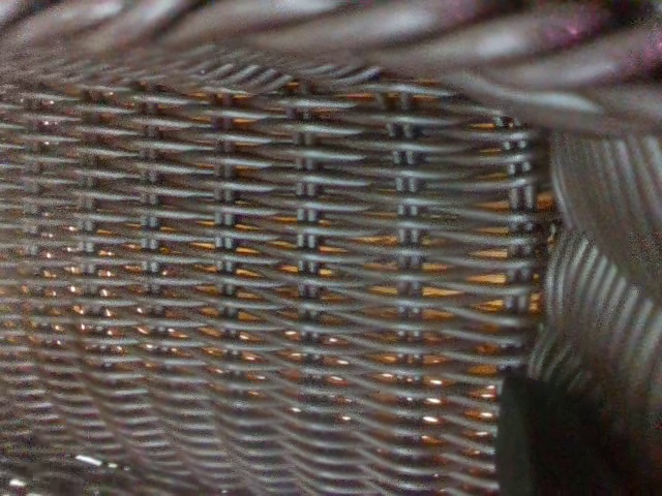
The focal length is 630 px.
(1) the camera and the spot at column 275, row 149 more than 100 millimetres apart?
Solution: Yes
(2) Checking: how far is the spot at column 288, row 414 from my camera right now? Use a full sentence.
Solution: The z-distance from the camera to the spot at column 288, row 414 is 182 millimetres.
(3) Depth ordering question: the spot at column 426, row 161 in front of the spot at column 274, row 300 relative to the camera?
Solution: Yes
